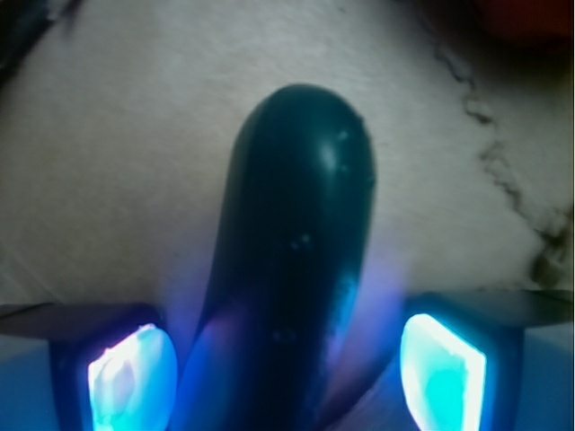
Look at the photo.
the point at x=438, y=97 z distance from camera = 0.062 metres
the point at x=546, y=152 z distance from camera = 0.061 metres
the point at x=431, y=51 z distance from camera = 0.061 metres
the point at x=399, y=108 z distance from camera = 0.063 metres
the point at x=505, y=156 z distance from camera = 0.062 metres
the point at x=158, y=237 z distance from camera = 0.065 metres
